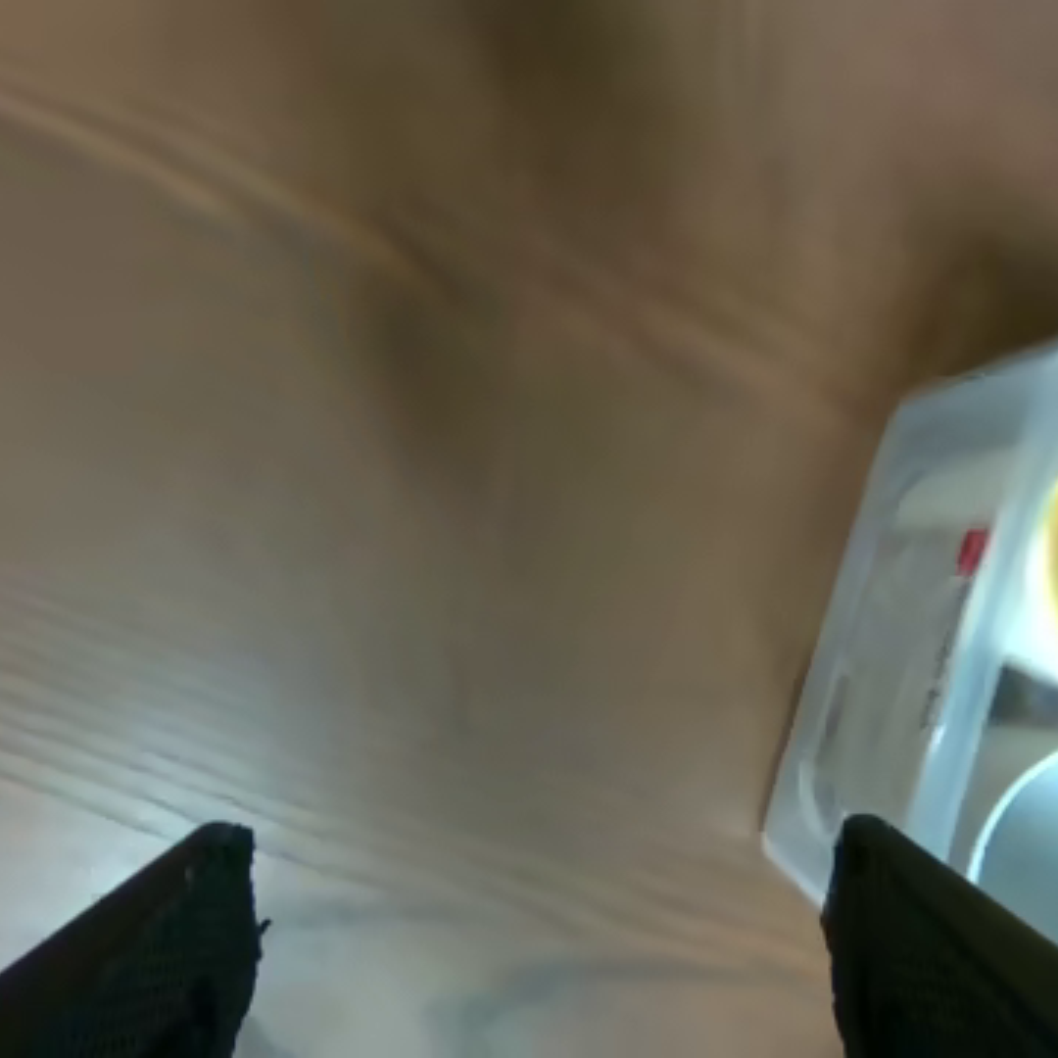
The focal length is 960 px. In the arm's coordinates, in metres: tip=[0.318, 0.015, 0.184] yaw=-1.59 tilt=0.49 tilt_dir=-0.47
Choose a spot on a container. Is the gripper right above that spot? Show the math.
Container: at (912, 662)
Spot straight below the gripper: (382, 635)
Gap right in the picture ≈ 0.131 m
Gap up in the picture ≈ -0.001 m
Picture right, in the arm's axes = (cos(yaw), sin(yaw)) = (cos(-1.59), sin(-1.59)) = (-0.019, -1.000)
Picture up, in the arm's axes = (-sin(yaw), cos(yaw)) = (1.000, -0.019)
Move = gap right × picture right + gap up × picture up = 0.131 × (-0.019, -1.000) + (-0.001) × (1.000, -0.019) = (-0.003, -0.131) m
New position = tip + move = (0.318, 0.015) + (-0.003, -0.131) = (0.315, -0.116) m
Length of the move = √((-0.003)² + (-0.131)²) = 0.131 m
Lined up (within 0.02 m)? 0.131 ≥ 0.02, so no
